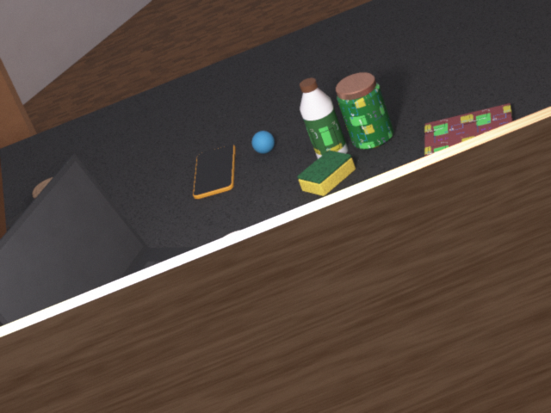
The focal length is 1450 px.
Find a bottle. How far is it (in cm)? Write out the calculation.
Pixel: (320, 120)
Opposite edges: (306, 79), (331, 149)
Apparent span = sqrt((331 - 306)^2 + (149 - 79)^2) = 74 px
Actual span: about 13.6 cm
Depth = focal length * actual span / apparent span = 1450 * 13.6 / 74 = 266.5 cm
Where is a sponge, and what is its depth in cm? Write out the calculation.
Pixel: (326, 172)
Opposite edges: (305, 190), (348, 154)
Apparent span = sqrt((348 - 305)^2 + (190 - 154)^2) = 56 px
Actual span: about 10.0 cm
Depth = focal length * actual span / apparent span = 1450 * 10.0 / 56 = 258.9 cm
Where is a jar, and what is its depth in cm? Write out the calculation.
Pixel: (364, 111)
Opposite edges: (351, 74), (377, 147)
Apparent span = sqrt((377 - 351)^2 + (147 - 74)^2) = 77 px
Actual span: about 13.7 cm
Depth = focal length * actual span / apparent span = 1450 * 13.7 / 77 = 258.0 cm
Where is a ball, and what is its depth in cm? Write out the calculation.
Pixel: (263, 142)
Opposite edges: (252, 142), (274, 142)
Apparent span = 274 - 252 = 22 px
Actual span: about 4.0 cm
Depth = focal length * actual span / apparent span = 1450 * 4.0 / 22 = 263.6 cm
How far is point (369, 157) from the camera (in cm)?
259.8
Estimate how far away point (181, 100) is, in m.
3.049
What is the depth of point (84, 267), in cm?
243.7
